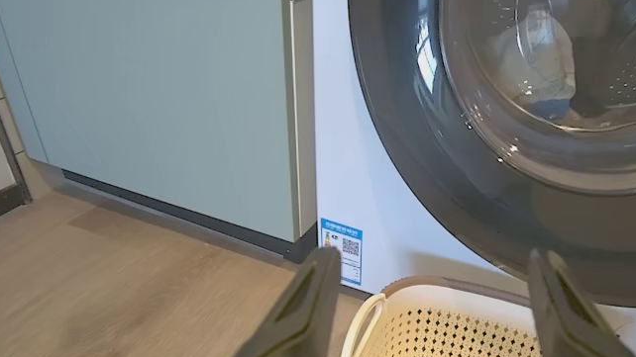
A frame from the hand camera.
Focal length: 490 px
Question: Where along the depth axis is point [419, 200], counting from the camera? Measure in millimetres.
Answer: Around 578 mm.

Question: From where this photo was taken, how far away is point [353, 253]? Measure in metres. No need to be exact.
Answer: Roughly 0.73 m.

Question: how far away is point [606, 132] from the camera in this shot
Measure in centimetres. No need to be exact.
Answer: It's roughly 46 cm from the lens.

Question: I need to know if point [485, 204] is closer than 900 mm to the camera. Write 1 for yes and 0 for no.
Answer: 1

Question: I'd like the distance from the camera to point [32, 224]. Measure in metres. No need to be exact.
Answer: Depth: 1.03 m.

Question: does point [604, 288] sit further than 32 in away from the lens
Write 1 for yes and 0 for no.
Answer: 0

